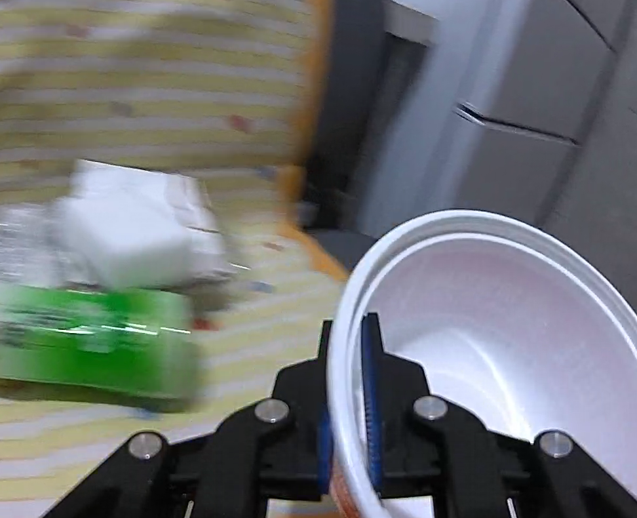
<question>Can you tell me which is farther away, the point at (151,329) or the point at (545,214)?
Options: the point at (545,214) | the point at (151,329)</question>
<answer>the point at (545,214)</answer>
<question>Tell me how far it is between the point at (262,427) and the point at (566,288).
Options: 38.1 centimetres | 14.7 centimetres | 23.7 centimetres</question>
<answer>14.7 centimetres</answer>
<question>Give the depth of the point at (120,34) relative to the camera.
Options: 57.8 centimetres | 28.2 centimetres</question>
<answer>28.2 centimetres</answer>
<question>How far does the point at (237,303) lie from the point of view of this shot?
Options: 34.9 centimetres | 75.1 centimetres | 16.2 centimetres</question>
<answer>34.9 centimetres</answer>
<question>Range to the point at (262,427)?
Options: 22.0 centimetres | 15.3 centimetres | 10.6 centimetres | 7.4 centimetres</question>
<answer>7.4 centimetres</answer>
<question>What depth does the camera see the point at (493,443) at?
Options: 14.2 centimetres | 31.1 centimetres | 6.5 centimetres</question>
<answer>6.5 centimetres</answer>
